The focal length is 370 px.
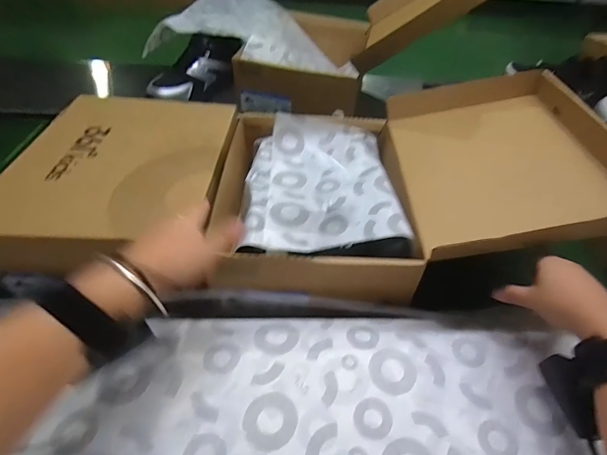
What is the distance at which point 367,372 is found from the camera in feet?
1.23

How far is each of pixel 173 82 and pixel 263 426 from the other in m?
0.65

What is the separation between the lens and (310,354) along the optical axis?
388mm

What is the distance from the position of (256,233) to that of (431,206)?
0.28 meters

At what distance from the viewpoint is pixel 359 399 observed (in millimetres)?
354

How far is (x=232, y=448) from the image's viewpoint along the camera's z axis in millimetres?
327

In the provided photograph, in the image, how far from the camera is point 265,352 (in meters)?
0.39

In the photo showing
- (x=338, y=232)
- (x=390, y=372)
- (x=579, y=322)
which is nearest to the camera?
(x=579, y=322)

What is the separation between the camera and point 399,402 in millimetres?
352

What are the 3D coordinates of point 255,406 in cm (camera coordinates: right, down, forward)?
(-4.4, 16.7, 35.2)

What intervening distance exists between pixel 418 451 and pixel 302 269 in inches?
8.04

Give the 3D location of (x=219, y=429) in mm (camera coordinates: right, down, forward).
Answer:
(-73, 180, 337)

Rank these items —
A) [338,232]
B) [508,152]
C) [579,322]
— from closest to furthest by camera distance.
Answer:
[579,322]
[338,232]
[508,152]

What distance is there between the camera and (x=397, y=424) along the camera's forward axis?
33.7 centimetres

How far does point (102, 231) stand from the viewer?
42.3 centimetres

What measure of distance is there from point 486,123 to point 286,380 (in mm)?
446

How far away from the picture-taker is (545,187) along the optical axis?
45.5 centimetres

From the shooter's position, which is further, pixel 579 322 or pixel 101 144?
pixel 101 144

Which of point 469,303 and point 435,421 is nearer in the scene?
point 435,421

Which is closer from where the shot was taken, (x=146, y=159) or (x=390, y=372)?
(x=390, y=372)

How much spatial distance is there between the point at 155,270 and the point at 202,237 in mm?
52

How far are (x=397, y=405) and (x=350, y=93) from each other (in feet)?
1.83

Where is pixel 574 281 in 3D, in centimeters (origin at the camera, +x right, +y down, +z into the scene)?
(25.5, 5.0, 32.8)
